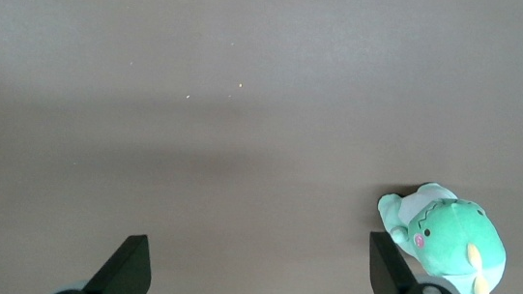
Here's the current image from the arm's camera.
Does the toy at (x=447, y=242) surpass 6 cm in width? Format: JSON
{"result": true}
How far does the toy at (x=447, y=242) lie from the point of view of this shot in cm? Format: JSON
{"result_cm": 41.6}
Can you estimate how long the toy at (x=447, y=242) is in cm? Format: JSON
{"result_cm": 15.5}
